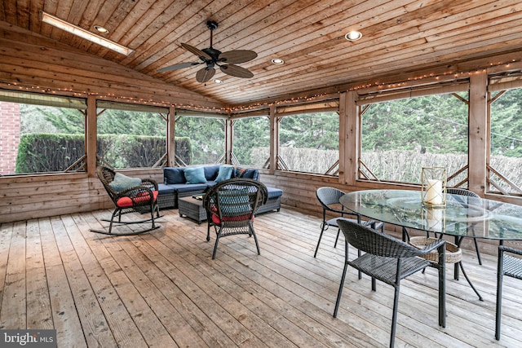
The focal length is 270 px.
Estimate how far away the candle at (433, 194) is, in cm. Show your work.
Opposite edges: (434, 179), (434, 205)
Real size ≈ 23.6 cm
Size in pixels = 205 − 179 = 26 px
Depth = focal length × real size ÷ size in pixels = 270 × 23.6 ÷ 26 = 245.1 cm
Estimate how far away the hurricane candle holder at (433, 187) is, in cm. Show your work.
Opposite edges: (433, 166), (433, 207)
Real size ≈ 36.1 cm
Size in pixels = 207 − 166 = 41 px
Depth = focal length × real size ÷ size in pixels = 270 × 36.1 ÷ 41 = 237.7 cm
